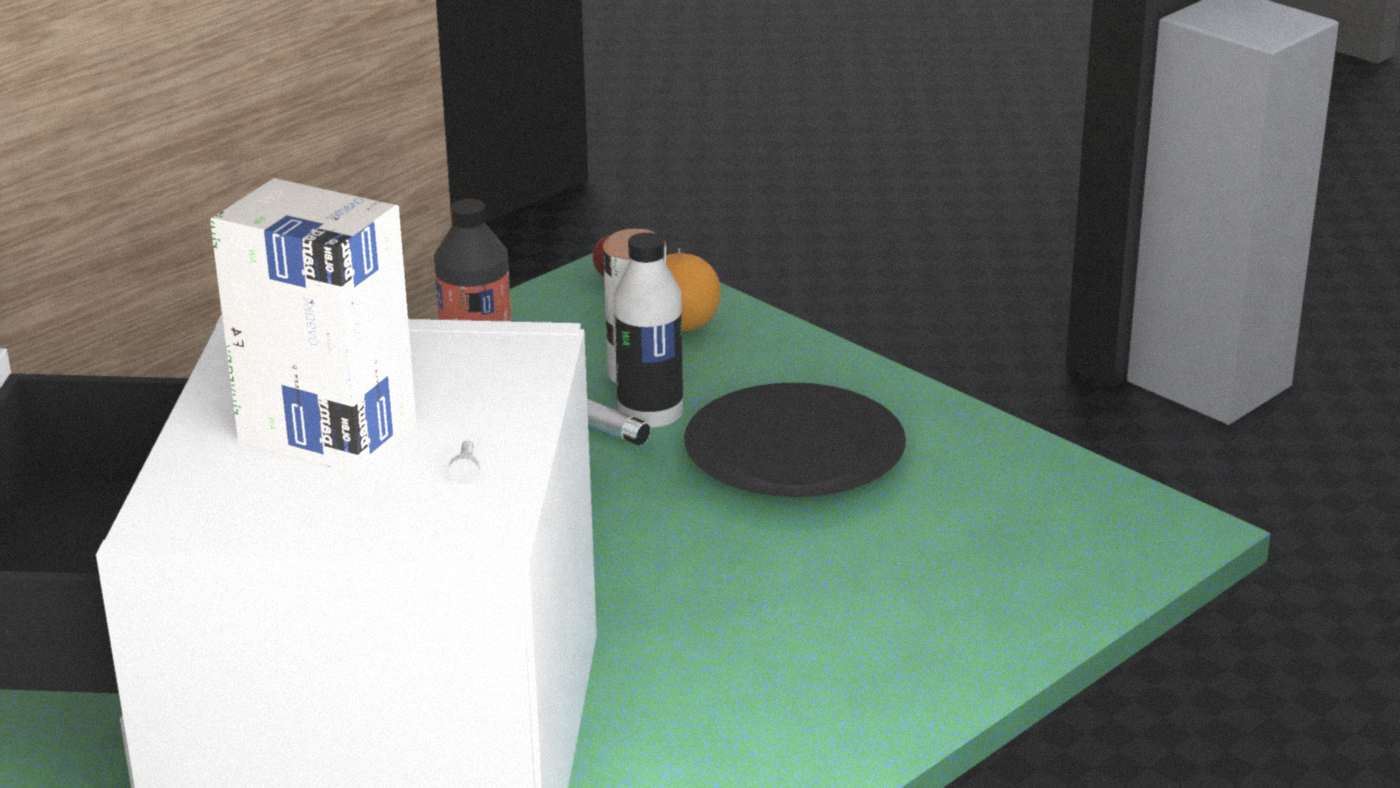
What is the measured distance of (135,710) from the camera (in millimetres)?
1461

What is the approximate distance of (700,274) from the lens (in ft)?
7.010

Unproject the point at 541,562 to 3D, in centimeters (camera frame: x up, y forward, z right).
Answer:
(-10.2, 145.1, -9.6)

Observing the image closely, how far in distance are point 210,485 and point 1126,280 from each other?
2243 mm

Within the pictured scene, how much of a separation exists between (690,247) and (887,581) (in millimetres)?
2231

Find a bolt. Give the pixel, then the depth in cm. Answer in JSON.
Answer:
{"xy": [464, 465], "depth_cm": 145.9}

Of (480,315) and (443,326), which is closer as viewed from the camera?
(443,326)

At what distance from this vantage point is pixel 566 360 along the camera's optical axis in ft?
5.252

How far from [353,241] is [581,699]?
1.393ft

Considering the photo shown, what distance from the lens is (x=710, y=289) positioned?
7.020 feet

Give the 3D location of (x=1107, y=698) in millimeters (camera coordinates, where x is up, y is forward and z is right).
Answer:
(-373, 2932, 500)

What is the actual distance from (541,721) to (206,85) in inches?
40.06

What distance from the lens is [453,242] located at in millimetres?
2055

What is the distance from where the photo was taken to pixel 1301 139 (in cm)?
333.7

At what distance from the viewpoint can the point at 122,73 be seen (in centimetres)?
220.6

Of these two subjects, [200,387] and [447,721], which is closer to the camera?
[447,721]

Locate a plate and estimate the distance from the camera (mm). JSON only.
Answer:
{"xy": [795, 439], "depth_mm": 1998}

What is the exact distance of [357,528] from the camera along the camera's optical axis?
4.679 ft

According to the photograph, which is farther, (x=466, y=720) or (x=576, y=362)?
(x=576, y=362)
